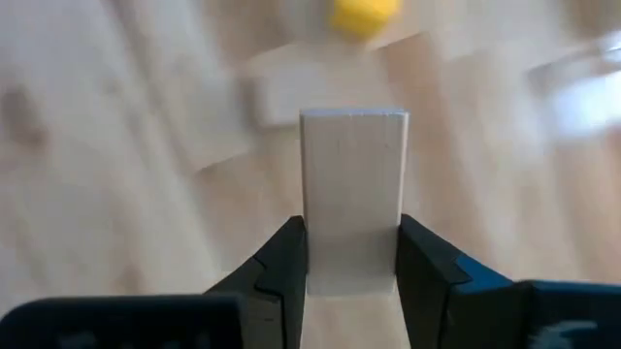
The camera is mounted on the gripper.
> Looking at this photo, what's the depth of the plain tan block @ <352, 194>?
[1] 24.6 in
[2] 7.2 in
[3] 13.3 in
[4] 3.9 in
[4]
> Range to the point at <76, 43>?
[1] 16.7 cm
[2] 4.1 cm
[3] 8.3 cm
[1]
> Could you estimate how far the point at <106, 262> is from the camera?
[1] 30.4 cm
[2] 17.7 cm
[2]
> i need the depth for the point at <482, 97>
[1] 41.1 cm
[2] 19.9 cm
[2]
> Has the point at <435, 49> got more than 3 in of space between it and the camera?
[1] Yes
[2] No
[1]
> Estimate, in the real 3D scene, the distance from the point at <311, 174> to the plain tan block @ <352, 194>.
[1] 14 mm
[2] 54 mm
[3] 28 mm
[1]
